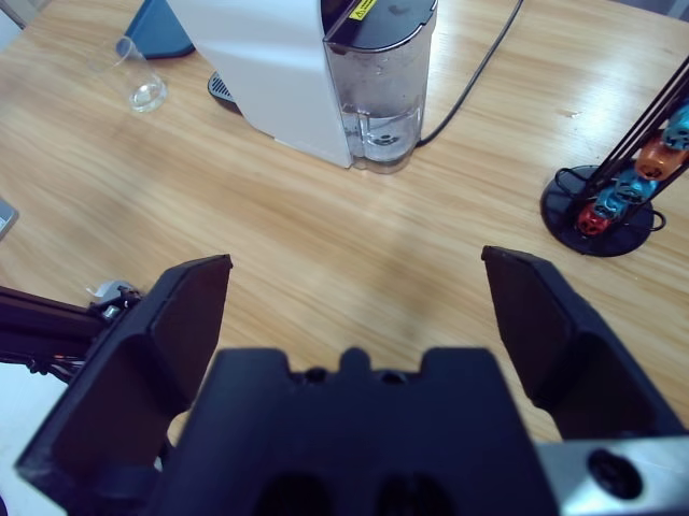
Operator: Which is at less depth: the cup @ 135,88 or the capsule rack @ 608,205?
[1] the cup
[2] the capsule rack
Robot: [2] the capsule rack
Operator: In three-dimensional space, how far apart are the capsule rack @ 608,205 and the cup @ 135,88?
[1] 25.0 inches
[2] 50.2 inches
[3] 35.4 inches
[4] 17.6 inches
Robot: [1] 25.0 inches
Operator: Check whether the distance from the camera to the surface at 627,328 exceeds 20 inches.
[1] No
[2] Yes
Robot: [1] No
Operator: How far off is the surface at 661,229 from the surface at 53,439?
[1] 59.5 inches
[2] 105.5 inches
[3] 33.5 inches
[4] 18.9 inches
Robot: [4] 18.9 inches
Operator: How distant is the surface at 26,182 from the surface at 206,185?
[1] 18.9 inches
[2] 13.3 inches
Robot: [2] 13.3 inches
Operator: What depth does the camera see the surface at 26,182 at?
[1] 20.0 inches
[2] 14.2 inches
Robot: [1] 20.0 inches
